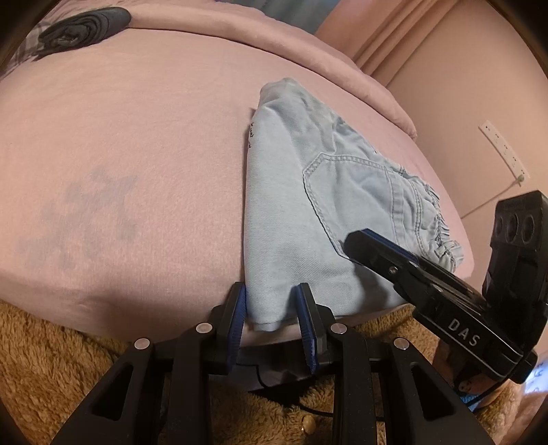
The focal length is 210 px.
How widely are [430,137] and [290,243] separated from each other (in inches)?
55.03

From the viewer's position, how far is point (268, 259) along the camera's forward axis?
0.127 m

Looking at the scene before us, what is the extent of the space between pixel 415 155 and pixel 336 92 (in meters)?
0.351

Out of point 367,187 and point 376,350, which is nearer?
point 376,350

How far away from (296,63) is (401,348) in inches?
29.26

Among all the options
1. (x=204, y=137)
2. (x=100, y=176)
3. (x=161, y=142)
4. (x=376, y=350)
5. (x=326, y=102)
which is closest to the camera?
(x=376, y=350)

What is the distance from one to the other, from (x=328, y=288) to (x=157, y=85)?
0.280 metres

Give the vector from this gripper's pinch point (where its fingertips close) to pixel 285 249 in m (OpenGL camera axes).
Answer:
(0.009, 0.027, -0.003)

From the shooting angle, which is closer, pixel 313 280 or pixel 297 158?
pixel 313 280

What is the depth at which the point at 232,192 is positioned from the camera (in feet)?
0.490

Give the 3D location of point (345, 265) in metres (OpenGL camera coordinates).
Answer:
(0.054, -0.022, -0.149)

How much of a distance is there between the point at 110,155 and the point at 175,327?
12.9 cm

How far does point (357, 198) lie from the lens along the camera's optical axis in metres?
0.187

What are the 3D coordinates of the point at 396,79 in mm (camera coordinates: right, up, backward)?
(989, 1229, -1107)

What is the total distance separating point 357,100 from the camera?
57.6 centimetres

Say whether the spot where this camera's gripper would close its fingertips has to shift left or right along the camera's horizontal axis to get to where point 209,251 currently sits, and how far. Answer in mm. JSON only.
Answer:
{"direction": "left", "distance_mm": 36}

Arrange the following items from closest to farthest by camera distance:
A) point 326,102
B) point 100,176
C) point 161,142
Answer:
point 100,176
point 161,142
point 326,102

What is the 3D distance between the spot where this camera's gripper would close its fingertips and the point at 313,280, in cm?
2.9

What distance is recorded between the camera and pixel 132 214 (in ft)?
0.356

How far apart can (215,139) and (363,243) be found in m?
0.149

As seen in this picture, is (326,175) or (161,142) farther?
(326,175)

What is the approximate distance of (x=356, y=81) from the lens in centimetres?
56.8

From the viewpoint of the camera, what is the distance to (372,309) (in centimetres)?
14.9

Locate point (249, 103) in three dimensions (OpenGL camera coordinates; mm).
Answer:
(-27, 169, -232)

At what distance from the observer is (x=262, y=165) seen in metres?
0.152

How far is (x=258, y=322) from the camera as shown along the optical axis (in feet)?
0.375

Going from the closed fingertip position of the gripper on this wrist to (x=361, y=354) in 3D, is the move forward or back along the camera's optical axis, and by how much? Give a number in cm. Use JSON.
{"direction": "back", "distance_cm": 6.9}
